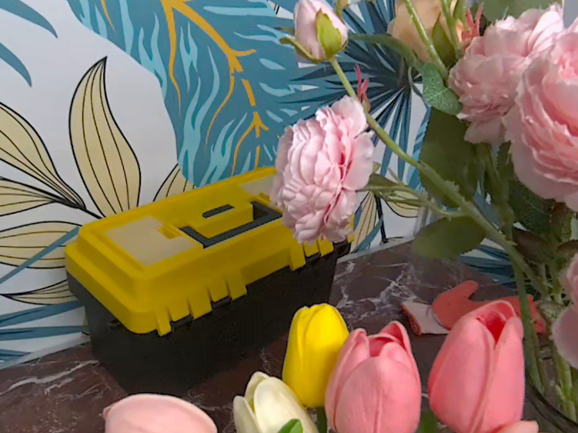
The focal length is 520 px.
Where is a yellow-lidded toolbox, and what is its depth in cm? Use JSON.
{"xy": [195, 277], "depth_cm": 55.5}
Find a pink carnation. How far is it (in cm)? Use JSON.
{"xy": [324, 155], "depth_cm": 27.1}
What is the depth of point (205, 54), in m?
0.679
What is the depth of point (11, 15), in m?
0.551
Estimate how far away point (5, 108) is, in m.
0.586
